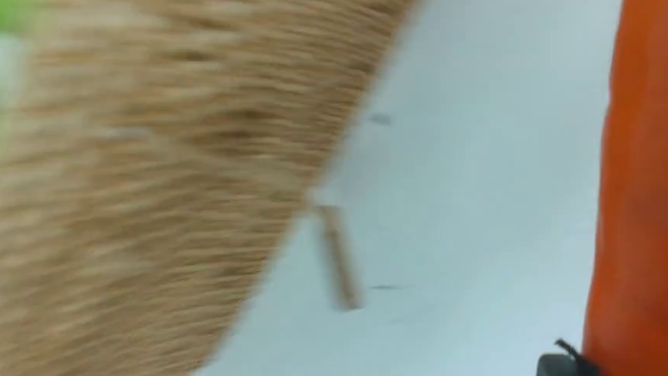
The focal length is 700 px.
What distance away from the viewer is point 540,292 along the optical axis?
0.226m

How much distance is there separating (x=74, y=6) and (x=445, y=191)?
13.8 cm

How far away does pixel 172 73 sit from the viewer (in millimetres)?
157

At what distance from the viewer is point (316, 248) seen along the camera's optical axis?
267 mm

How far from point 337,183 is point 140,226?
9.1 cm

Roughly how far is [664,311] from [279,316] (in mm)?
209

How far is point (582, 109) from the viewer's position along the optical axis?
217 millimetres

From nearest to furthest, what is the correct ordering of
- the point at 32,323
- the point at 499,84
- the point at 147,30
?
the point at 147,30 < the point at 32,323 < the point at 499,84

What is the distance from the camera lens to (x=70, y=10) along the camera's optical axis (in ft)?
0.461

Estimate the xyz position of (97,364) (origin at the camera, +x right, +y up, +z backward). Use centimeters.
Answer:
(-7.1, -5.3, -21.6)

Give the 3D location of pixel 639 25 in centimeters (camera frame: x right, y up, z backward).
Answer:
(3.4, 1.8, -7.7)

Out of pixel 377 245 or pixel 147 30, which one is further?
pixel 377 245

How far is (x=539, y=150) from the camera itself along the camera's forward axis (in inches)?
8.83

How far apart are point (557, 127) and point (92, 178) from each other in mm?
139

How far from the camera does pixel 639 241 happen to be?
0.080m

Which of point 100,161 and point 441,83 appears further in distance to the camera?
point 441,83

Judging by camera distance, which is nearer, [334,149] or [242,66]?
[242,66]

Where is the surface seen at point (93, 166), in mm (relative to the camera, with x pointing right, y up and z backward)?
(-53, 5, -162)

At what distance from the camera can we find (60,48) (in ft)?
0.471

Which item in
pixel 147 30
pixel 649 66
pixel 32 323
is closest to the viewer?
pixel 649 66

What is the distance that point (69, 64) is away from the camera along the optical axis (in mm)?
147

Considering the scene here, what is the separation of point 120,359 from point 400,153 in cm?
11.5

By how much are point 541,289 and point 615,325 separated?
14.5 centimetres
